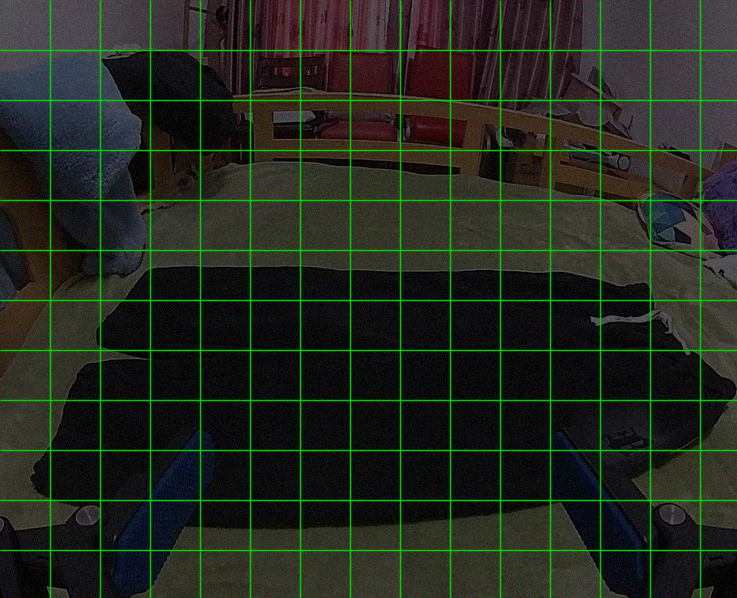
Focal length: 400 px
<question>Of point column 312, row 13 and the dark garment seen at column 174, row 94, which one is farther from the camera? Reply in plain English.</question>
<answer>In terms of distance to the camera, between the dark garment seen at column 174, row 94 and point column 312, row 13 the larger belongs to point column 312, row 13.</answer>
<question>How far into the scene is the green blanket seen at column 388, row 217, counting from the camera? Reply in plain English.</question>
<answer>Seen from the camera, the green blanket seen at column 388, row 217 lies at a depth of 91.7 centimetres.</answer>
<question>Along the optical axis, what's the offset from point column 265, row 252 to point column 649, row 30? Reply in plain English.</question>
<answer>Depth-wise, point column 649, row 30 exceeds point column 265, row 252 by 71.9 centimetres.</answer>
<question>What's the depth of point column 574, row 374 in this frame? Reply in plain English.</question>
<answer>The camera is separated from point column 574, row 374 by 45.7 centimetres.</answer>
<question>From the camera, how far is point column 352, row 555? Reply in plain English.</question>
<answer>Point column 352, row 555 is at a depth of 29.3 centimetres.</answer>
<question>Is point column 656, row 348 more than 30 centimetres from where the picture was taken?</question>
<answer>Yes</answer>
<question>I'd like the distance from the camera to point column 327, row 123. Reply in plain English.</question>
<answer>Point column 327, row 123 sits 188.2 centimetres from the camera.</answer>
